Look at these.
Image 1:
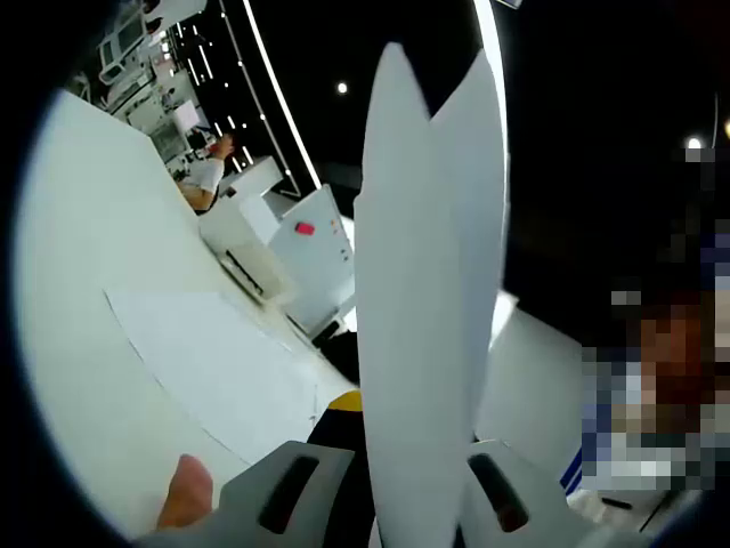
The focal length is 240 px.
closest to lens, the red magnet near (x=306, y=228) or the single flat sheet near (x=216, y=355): the single flat sheet
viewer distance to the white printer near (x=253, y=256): 701 millimetres
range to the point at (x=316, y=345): 1462 millimetres
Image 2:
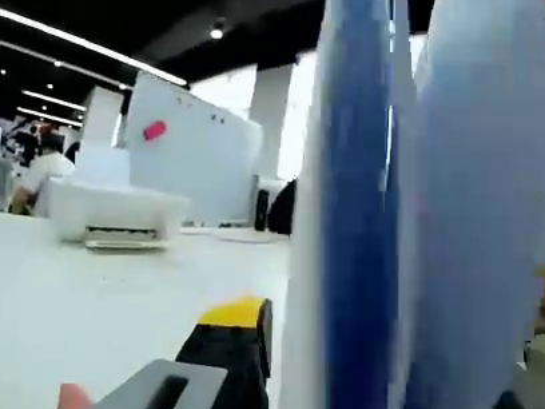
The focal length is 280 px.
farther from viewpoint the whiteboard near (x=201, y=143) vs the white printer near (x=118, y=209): the whiteboard
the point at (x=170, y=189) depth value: 1216 millimetres
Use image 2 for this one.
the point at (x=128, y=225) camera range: 748 millimetres
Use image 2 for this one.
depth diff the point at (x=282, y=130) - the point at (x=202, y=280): 2654 millimetres
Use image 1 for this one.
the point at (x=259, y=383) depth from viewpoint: 231 millimetres
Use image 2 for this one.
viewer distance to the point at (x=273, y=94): 3373 millimetres
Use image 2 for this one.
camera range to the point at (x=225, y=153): 1487 millimetres
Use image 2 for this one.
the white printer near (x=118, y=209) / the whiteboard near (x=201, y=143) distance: 716 millimetres
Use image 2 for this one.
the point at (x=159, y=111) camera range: 1104 millimetres
